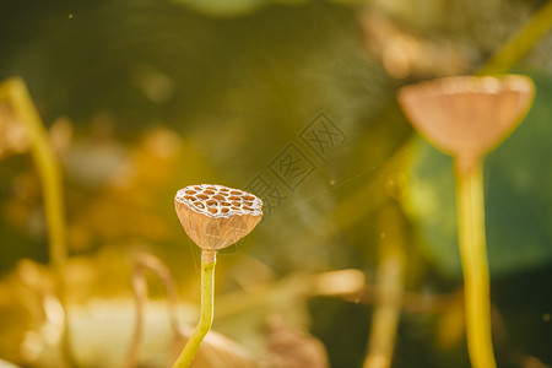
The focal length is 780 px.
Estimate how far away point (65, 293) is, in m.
1.04
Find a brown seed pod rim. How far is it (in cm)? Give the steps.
Location: (218, 201)
Edges: (176, 195), (261, 206)
Size in the image = √((261 − 176)² + (206 − 195)²) = 86 px
Physical size ≈ 8.5 cm
Distance = focal length × physical size ÷ size in the image = 780 × 8.5 ÷ 86 = 77.1 cm
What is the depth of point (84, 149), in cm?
108.5
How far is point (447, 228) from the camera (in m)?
1.09
